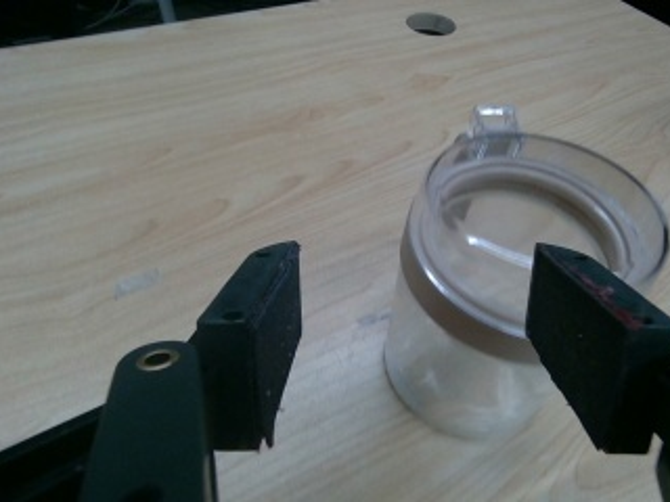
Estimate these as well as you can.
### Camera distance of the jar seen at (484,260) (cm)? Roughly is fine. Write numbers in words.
Thirteen centimetres

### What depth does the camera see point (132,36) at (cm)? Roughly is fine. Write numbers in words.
Forty centimetres

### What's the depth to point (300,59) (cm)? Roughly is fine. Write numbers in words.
Thirty-nine centimetres

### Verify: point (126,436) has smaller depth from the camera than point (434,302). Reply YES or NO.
YES

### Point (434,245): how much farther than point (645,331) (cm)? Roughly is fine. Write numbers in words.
Eight centimetres

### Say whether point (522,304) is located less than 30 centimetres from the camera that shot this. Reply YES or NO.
YES

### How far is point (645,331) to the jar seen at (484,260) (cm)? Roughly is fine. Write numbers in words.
Seven centimetres

